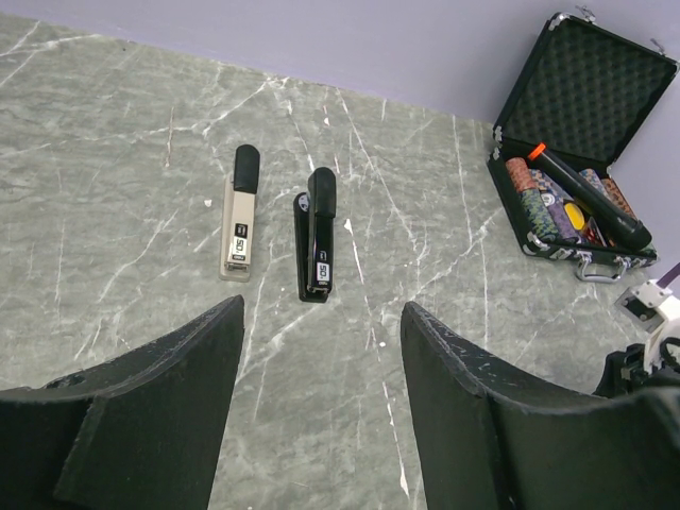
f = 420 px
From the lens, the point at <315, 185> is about 47 cm away.
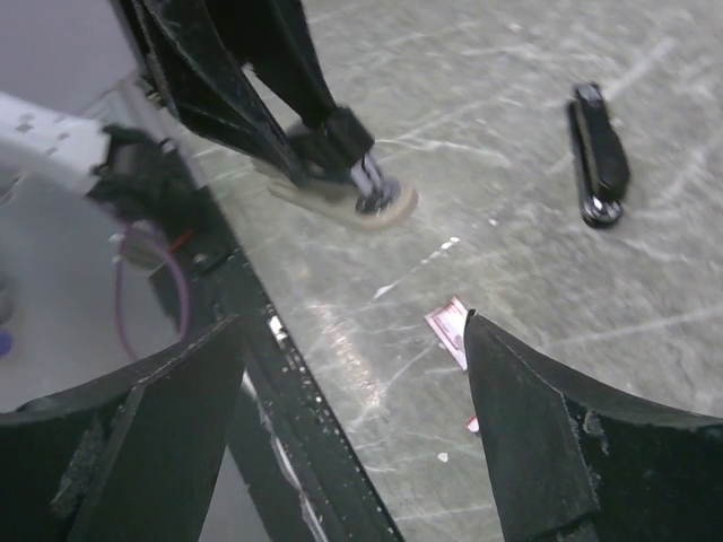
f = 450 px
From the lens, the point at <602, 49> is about 50 cm away.
